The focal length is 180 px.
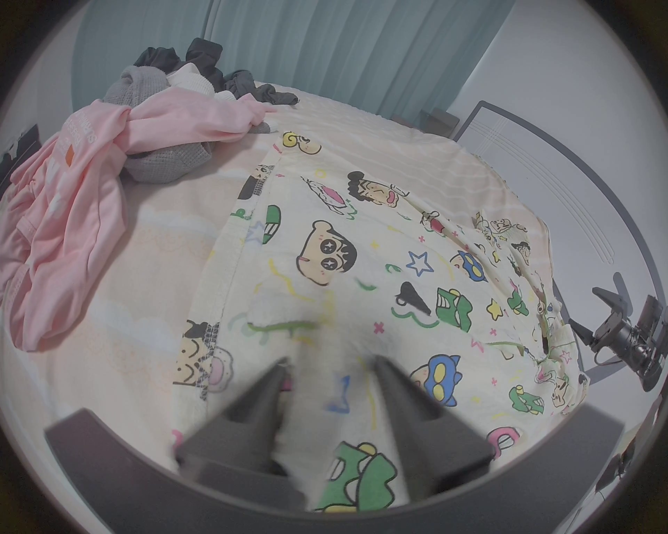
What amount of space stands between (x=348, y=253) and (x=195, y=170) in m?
0.17

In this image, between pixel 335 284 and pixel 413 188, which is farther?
pixel 413 188

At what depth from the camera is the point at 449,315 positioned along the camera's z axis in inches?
5.20

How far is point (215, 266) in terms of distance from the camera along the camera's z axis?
96 millimetres

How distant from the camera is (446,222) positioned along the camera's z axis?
19.3 centimetres

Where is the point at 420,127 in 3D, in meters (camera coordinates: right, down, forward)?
(0.697, -1.111, 1.118)

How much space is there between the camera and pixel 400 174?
0.30 m

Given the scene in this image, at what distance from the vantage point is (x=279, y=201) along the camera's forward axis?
13.7cm

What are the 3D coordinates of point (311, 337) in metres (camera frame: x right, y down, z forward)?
(-0.011, 0.035, 0.087)

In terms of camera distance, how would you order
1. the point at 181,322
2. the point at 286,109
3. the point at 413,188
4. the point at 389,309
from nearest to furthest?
1. the point at 181,322
2. the point at 389,309
3. the point at 413,188
4. the point at 286,109

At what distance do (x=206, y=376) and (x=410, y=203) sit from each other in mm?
239

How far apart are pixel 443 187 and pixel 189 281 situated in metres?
0.47

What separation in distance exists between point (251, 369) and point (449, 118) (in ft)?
5.33

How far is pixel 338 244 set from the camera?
0.414 ft

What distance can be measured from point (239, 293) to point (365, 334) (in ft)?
0.24

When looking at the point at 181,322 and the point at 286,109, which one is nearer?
the point at 181,322

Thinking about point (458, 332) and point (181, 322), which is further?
point (458, 332)

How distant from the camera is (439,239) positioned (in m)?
0.18

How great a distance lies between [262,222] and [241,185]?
0.06 metres

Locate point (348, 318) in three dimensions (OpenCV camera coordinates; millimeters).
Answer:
(9, 28, 96)

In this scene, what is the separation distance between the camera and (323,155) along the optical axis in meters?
0.17

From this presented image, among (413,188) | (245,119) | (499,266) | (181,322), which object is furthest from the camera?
(413,188)

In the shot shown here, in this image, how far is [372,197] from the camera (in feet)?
0.62
